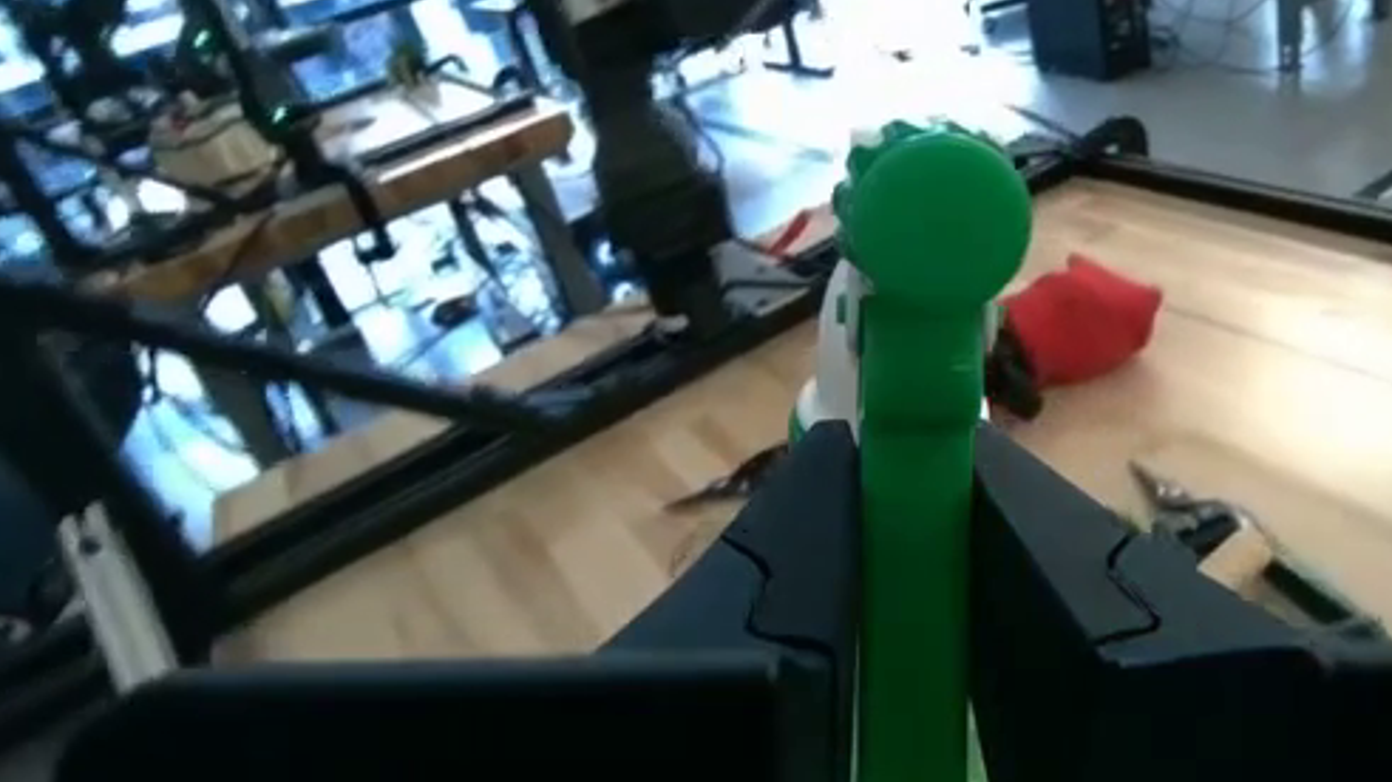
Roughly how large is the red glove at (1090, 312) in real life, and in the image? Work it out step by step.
True size ≈ 7.8 cm
Edges: (1028, 354), (1134, 284)
Size in the image = √((1134 - 1028)² + (354 - 284)²) = 127 px
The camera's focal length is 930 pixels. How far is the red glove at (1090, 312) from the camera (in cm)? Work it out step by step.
Depth = focal length × true size / size in the image = 930 × 7.8 / 127 = 57.1 cm
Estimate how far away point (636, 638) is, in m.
0.062
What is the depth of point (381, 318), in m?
2.808
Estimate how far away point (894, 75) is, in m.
4.313
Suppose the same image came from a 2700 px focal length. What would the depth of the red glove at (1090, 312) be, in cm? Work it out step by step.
Depth = focal length × true size / size in the image = 2700 × 7.8 / 127 = 165.8 cm
